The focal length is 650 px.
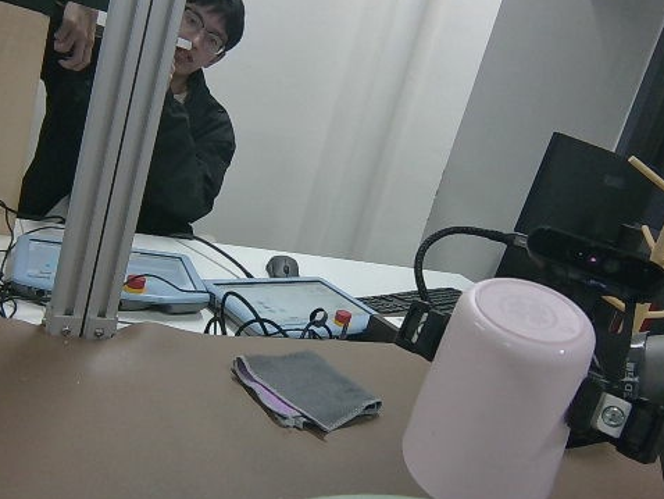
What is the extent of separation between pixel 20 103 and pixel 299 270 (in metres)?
0.624

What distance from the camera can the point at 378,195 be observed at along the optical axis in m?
2.790

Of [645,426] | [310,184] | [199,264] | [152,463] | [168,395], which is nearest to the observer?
[645,426]

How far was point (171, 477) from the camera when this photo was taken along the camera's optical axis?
49.4cm

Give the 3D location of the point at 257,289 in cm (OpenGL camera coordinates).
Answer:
(-13.7, -7.4, -119.3)

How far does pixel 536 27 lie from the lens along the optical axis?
2491 mm

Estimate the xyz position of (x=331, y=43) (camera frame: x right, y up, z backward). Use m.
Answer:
(-0.003, 0.870, -2.739)

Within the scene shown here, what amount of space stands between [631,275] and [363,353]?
0.495 m

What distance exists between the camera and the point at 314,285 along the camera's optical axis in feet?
4.310

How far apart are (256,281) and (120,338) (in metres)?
0.543

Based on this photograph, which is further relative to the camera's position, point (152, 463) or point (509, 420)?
point (152, 463)

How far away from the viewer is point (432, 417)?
28.0cm

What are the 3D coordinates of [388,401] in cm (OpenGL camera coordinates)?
(6.4, -17.1, -73.0)

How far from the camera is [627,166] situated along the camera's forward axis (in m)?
1.182

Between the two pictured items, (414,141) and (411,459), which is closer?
(411,459)

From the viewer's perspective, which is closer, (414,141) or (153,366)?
(153,366)

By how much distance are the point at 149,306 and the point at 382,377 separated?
1.408 ft

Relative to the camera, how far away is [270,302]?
1.149 metres

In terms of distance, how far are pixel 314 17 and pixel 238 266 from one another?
164.2cm

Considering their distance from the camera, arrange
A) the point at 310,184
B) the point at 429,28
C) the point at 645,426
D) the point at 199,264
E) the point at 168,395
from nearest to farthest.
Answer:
the point at 645,426
the point at 168,395
the point at 199,264
the point at 429,28
the point at 310,184

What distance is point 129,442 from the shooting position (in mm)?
520

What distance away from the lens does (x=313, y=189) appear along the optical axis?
2964 millimetres

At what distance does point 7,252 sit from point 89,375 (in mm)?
561
